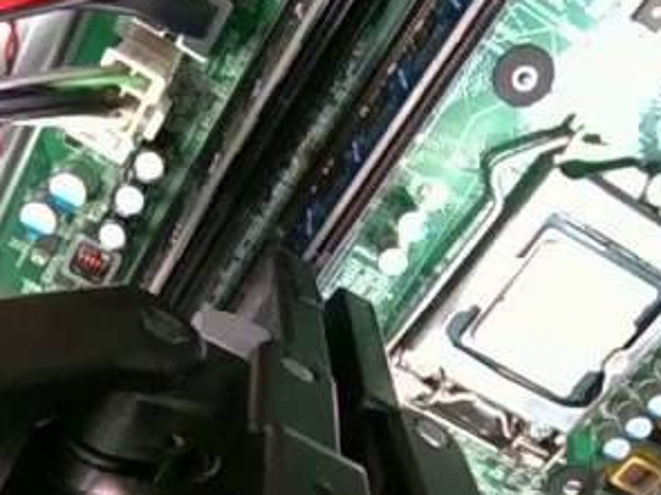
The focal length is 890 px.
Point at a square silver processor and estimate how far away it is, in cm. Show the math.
Location: (565, 292)
Endpoints: (478, 400), (640, 202)
Apparent size = sqrt((640 - 478)^2 + (400 - 202)^2) = 256 px
Real size ≈ 5.6 cm
Depth = focal length * real size / apparent size = 890 * 5.6 / 256 = 19.5 cm
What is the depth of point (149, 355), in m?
0.111
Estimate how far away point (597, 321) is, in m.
0.198
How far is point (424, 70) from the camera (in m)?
0.168
